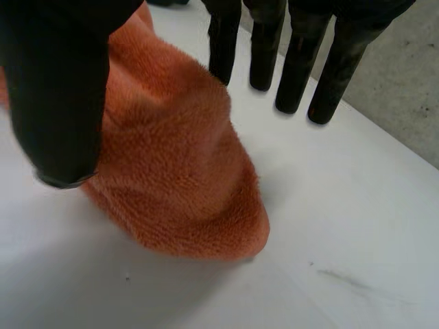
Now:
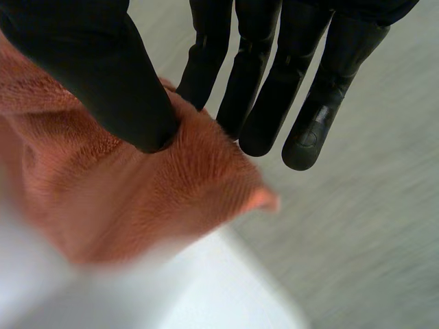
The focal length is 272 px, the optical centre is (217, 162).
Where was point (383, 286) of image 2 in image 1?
out of view
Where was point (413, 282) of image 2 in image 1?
out of view
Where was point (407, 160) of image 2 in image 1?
out of view
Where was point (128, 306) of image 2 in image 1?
out of view
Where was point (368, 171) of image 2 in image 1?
out of view
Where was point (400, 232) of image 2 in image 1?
out of view
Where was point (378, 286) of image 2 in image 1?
out of view
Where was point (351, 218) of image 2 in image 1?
out of view
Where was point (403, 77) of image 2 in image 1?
out of view
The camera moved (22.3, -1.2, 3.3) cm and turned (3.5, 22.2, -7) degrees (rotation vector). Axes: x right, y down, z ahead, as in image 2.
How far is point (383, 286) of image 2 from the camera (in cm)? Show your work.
In image 1: out of view, so can't triangulate
Estimated depth ≈ 53.3 cm
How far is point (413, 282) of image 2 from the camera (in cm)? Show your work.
In image 1: out of view, so can't triangulate
Estimated depth ≈ 51.5 cm
